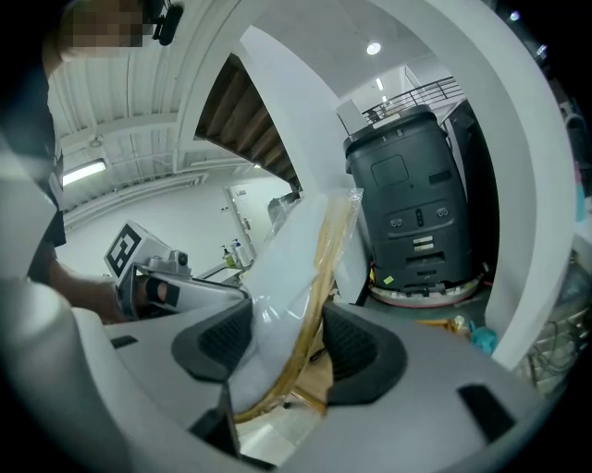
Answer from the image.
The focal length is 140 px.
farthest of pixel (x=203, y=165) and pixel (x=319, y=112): Pixel (x=203, y=165)
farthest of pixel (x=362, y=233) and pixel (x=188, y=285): Pixel (x=362, y=233)
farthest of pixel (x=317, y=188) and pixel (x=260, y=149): Pixel (x=260, y=149)
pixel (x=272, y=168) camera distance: 2.57 meters
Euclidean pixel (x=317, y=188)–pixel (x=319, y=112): 0.96 meters
